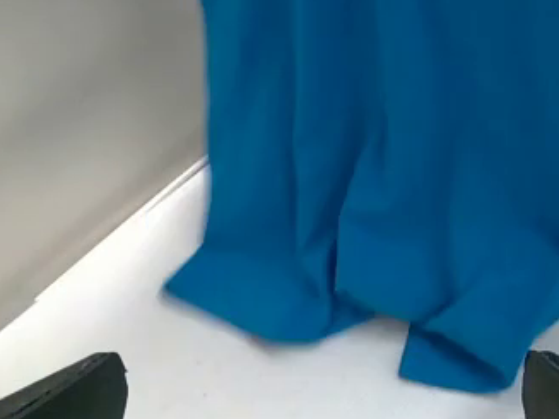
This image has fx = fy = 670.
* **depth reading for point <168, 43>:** 717 millimeters
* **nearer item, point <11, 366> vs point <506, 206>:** point <506, 206>
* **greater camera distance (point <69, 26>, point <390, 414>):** point <69, 26>
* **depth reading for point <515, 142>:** 415 millimeters
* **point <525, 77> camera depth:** 381 millimeters
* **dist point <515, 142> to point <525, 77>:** 48 millimeters
